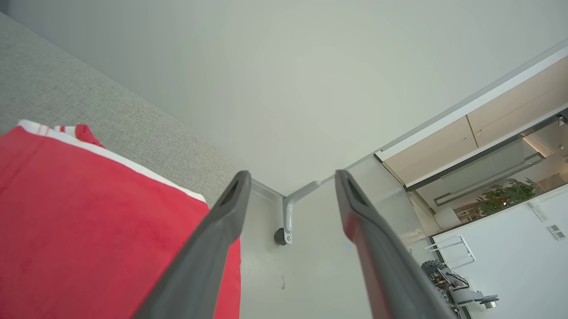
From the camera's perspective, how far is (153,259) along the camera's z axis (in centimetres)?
18.5

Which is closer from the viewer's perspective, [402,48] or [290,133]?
[402,48]

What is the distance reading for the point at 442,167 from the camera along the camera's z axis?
3.317 m

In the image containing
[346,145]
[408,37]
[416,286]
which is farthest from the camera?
[346,145]

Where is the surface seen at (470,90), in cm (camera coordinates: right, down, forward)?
(50.6, -18.7, 59.1)

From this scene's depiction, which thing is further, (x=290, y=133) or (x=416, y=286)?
(x=290, y=133)

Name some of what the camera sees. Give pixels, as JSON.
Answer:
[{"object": "castor leg", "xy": [289, 214]}]

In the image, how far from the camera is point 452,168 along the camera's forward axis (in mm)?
3324

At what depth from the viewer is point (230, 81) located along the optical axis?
22.04 inches

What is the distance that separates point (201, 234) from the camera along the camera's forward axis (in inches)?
2.95

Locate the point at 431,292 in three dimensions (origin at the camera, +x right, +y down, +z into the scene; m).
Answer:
(0.037, 0.034, 0.055)

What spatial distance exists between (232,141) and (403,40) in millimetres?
529

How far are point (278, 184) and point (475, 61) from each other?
69.5cm

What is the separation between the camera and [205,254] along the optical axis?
2.74 inches

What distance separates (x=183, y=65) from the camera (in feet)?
1.725

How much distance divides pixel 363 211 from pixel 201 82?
574 mm

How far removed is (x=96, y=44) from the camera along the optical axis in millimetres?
481

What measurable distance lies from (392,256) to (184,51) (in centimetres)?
58.1
